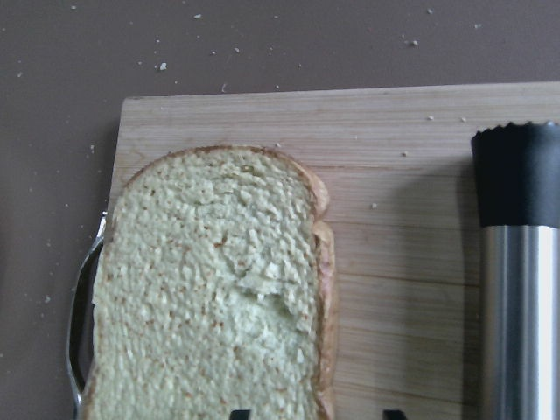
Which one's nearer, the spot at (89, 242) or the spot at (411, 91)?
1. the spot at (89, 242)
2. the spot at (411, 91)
2
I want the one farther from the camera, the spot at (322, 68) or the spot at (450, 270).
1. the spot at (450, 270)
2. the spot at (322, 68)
2
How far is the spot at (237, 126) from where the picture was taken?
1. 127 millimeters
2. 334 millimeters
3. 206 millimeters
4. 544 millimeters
3
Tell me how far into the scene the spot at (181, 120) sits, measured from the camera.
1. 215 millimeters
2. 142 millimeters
1
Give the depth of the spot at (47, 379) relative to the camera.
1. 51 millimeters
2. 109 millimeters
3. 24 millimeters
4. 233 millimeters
4
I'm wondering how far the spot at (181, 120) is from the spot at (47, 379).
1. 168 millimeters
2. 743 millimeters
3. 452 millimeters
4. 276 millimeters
1
